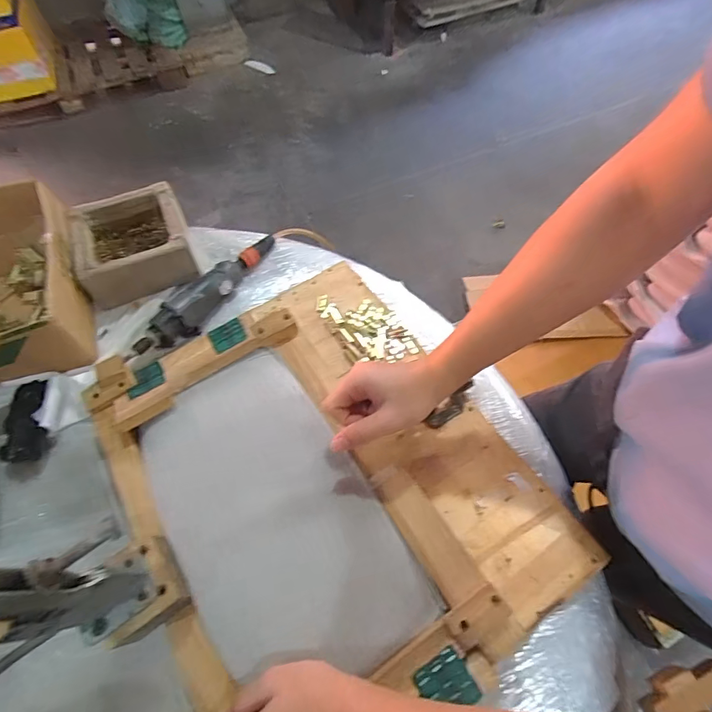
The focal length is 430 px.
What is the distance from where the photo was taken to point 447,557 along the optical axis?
0.448m

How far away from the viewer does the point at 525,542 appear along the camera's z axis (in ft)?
1.601

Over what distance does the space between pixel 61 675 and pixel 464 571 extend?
0.442 m

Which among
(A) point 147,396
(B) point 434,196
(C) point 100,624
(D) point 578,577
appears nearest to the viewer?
(C) point 100,624

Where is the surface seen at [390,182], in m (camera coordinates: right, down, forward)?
(0.169, -0.846, 2.079)

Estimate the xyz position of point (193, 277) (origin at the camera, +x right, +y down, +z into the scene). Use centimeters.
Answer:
(-27.0, -13.1, 70.8)

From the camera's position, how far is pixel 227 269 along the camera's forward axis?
69.2 centimetres

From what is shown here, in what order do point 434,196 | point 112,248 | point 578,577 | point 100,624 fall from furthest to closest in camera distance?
point 434,196
point 112,248
point 578,577
point 100,624

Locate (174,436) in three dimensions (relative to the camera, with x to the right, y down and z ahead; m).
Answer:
(-0.214, 0.094, 0.503)

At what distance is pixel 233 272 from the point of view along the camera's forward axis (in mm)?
691

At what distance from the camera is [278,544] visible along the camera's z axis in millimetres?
432

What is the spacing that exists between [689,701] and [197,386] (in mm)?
617

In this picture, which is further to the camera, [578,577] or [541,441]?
[541,441]

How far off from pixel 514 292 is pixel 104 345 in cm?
59.1

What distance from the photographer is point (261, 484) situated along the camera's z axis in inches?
18.44

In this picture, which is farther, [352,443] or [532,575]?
[532,575]

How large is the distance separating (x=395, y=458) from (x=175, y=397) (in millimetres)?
286

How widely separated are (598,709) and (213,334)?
61.3cm

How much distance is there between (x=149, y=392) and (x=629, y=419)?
0.518 metres

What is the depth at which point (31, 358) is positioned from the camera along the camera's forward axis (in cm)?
59.3

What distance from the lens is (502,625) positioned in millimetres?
401

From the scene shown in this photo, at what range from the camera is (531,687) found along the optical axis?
43.9 centimetres
